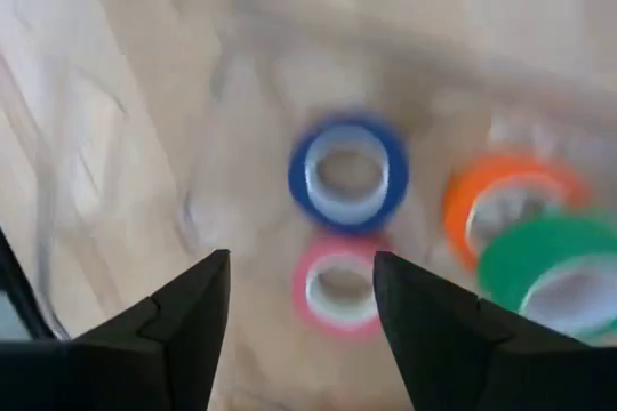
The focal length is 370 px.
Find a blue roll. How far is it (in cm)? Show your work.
Position in the image: (359, 133)
Edges: (314, 220), (387, 123)
Apparent size = √((387 - 314)² + (220 - 123)²) = 121 px
Real size ≈ 6.2 cm
Distance from the camera = focal length · real size / apparent size = 370 · 6.2 / 121 = 19.0 cm
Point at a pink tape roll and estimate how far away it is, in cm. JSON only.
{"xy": [342, 252], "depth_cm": 21.6}
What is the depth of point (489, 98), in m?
0.183
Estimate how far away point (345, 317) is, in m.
0.239
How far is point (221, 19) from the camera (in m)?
0.210
